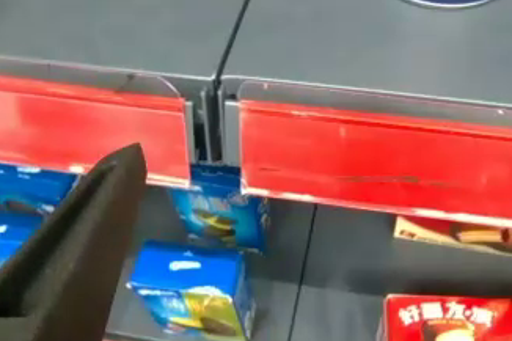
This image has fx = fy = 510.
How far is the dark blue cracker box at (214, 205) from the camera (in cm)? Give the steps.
Actual size ≈ 9.2 cm
Edge pixels: (175, 201), (267, 211)
Size in the image = √((267 - 175)² + (211 - 201)²) = 93 px
Distance from the camera = focal length · actual size / size in the image = 510 · 9.2 / 93 = 50.5 cm
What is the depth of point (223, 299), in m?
0.433
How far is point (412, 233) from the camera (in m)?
0.565
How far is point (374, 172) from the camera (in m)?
0.199
